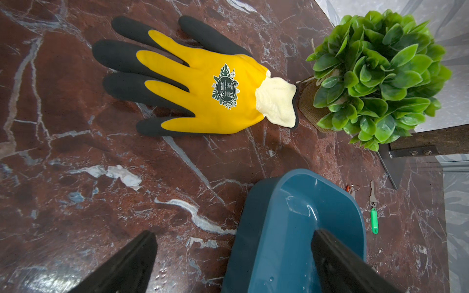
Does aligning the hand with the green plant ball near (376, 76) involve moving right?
Yes
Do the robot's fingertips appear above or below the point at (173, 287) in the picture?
Above
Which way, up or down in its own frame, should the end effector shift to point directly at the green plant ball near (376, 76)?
Up
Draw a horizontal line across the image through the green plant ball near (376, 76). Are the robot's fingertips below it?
Yes
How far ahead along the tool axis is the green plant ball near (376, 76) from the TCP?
Approximately 115 mm
